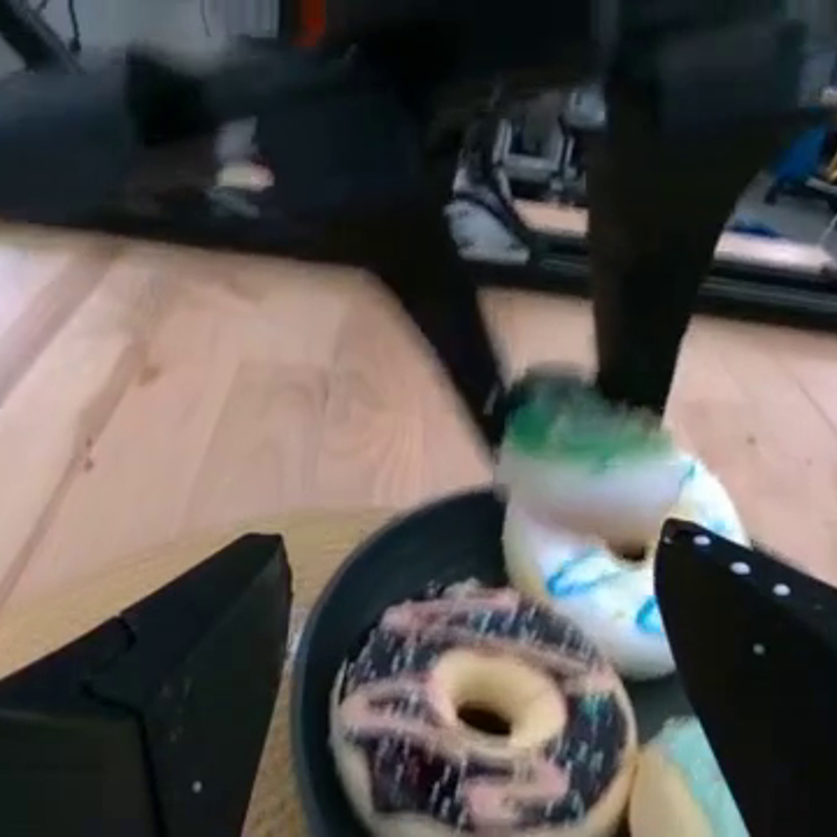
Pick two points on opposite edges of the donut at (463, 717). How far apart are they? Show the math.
Real span ≈ 8.0 cm
Edge pixels: (331, 710), (631, 710)
Span in the image = 631 - 331 = 300 px
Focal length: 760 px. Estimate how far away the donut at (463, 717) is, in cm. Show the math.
Distance from the camera = focal length * real span / span in the image = 760 * 8.0 / 300 = 20.3 cm
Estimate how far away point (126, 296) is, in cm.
42.2
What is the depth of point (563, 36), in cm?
11.1
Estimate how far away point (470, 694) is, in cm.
20.6
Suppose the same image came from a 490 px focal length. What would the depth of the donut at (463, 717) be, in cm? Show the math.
Distance from the camera = focal length * real span / span in the image = 490 * 8.0 / 300 = 13.1 cm
